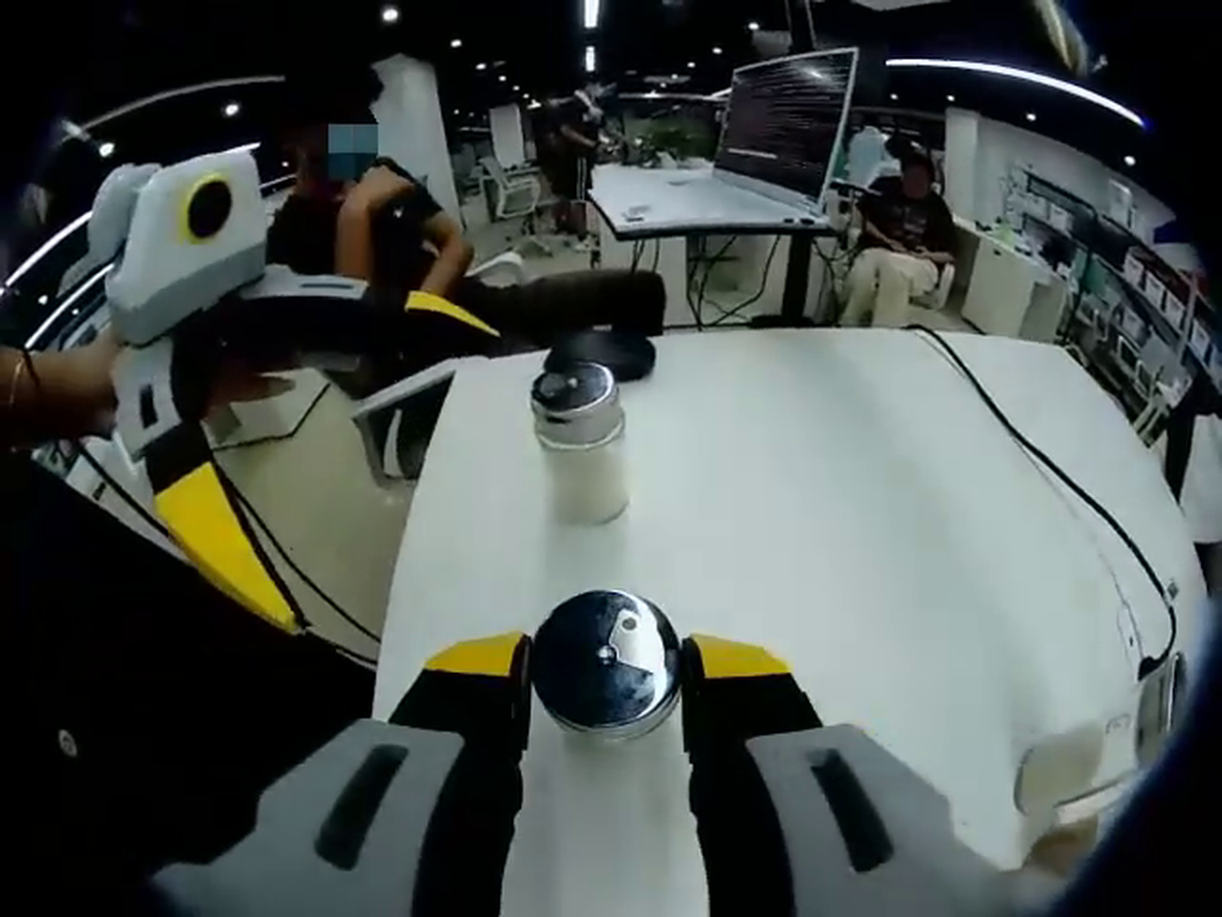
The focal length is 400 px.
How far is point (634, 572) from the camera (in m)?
0.216
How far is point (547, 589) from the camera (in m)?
0.212
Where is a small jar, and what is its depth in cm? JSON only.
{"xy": [575, 402], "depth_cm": 18.5}
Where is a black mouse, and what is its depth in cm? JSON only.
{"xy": [625, 352], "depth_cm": 34.8}
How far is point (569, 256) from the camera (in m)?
2.948
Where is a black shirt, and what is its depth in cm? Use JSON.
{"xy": [884, 205], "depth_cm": 131.6}
